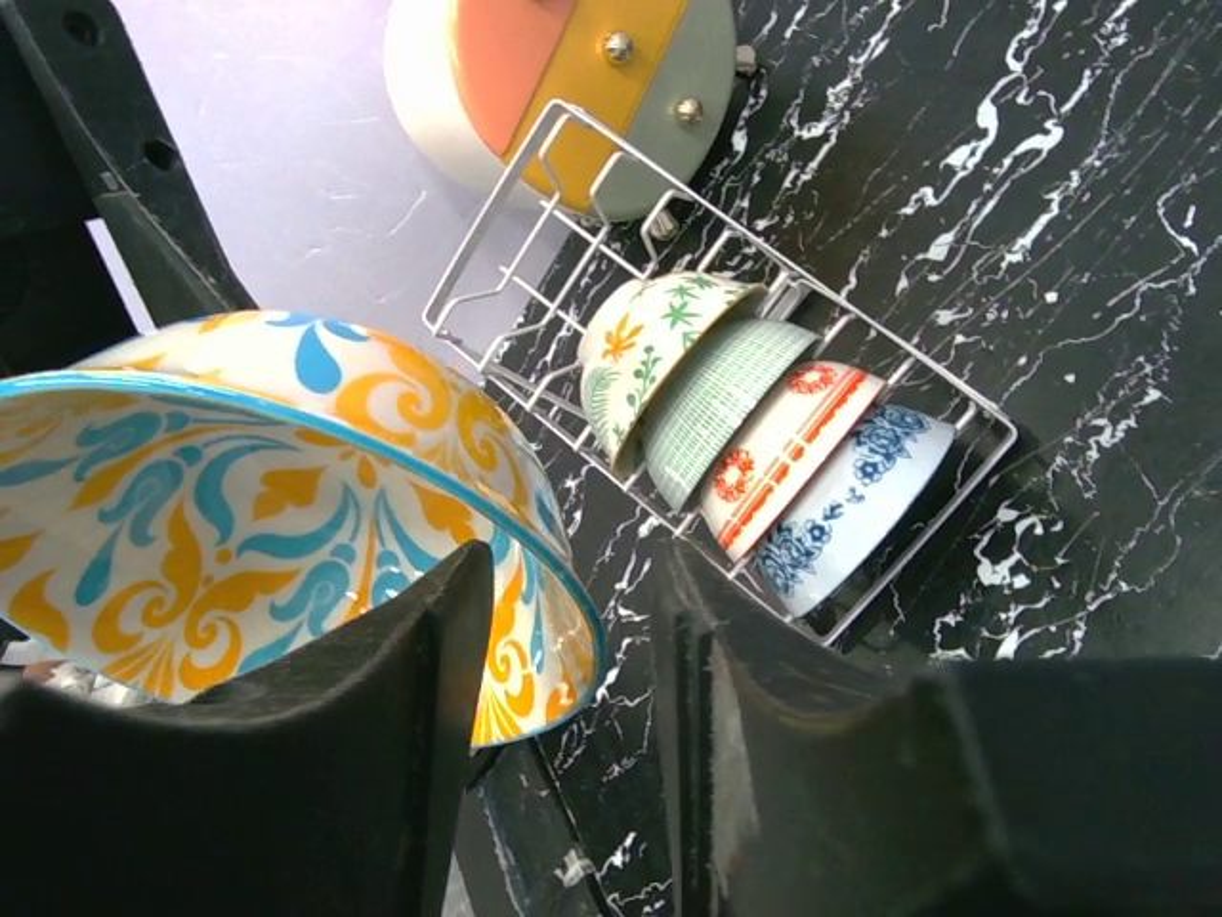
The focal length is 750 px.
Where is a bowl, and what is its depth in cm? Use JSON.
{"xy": [875, 472], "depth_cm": 31.1}
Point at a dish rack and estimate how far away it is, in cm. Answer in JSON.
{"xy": [646, 249], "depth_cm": 67.7}
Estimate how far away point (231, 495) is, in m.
0.173
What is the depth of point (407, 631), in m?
0.092
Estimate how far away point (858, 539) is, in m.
0.309
